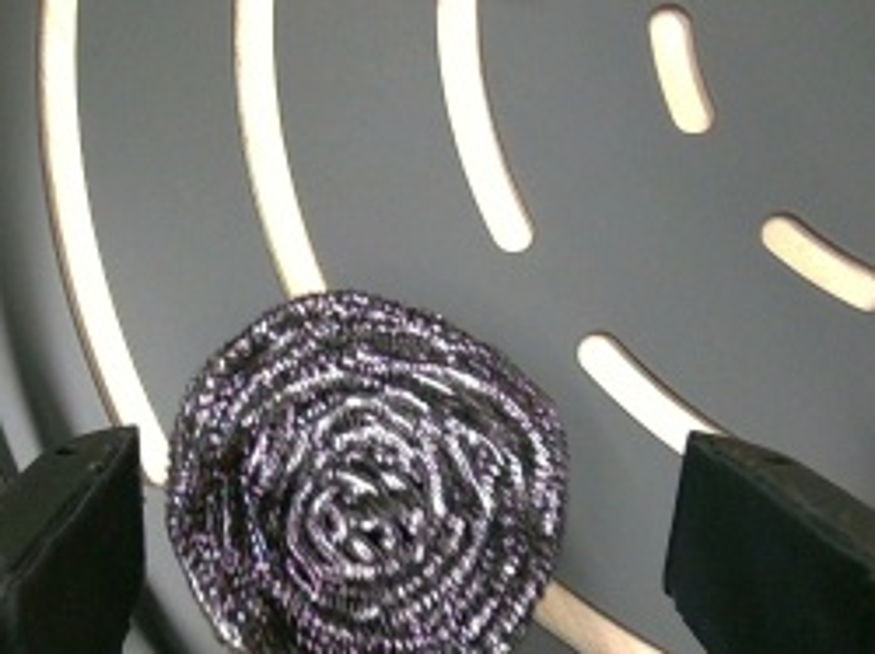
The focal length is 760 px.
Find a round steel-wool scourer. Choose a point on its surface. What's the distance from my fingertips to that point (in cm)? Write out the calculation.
Where the fingertips would meet: at (391, 460), depth ≈ 11.2 cm
Round steel-wool scourer: at (372, 498), depth ≈ 10.6 cm
Forward = object depth − fingertip depth = 10.6 − 11.2 = -0.6 cm
Right of the fingertips ≈ -0.3 cm
Down from the fingertips ≈ 0.5 cm
Total distance = √(forward² + right² + down²) = √((-0.6)² + (-0.3)² + 0.5²) = 0.8 cm
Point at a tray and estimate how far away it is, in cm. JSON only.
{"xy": [817, 103], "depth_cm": 14.3}
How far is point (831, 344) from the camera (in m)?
0.140
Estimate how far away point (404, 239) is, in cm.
14.7
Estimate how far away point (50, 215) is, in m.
0.151
